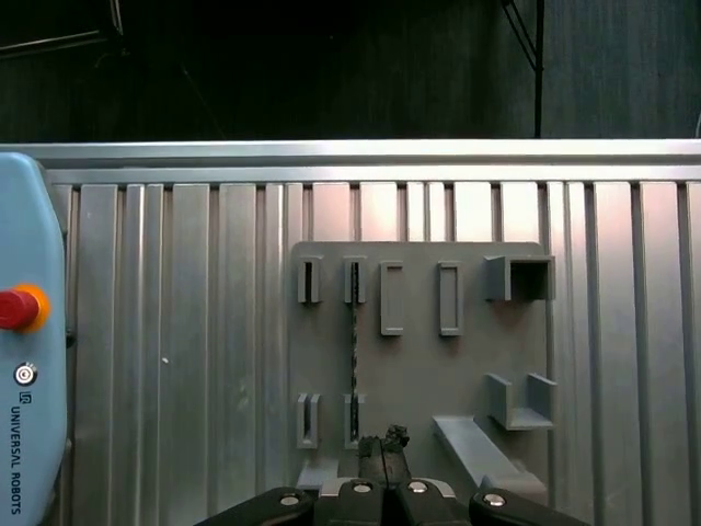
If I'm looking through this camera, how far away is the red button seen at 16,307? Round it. About 31 centimetres from the camera.
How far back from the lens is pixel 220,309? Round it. It's roughly 36 centimetres from the lens.
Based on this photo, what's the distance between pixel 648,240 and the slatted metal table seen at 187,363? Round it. My estimate is 40 centimetres.
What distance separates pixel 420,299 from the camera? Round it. 35 centimetres from the camera.
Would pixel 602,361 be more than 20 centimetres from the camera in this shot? Yep
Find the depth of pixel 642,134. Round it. Roughly 122 centimetres.
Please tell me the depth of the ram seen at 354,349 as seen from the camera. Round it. Maybe 35 centimetres.
